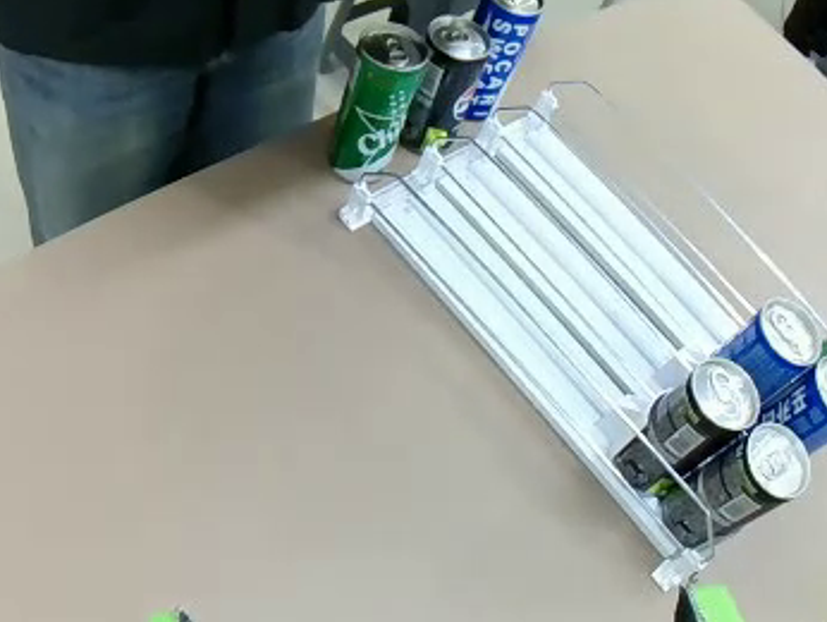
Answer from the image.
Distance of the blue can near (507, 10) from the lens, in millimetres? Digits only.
646
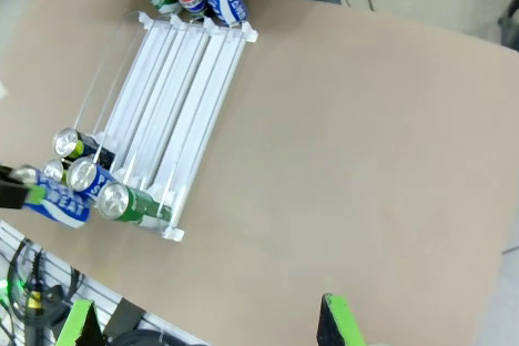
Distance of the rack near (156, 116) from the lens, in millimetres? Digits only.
705
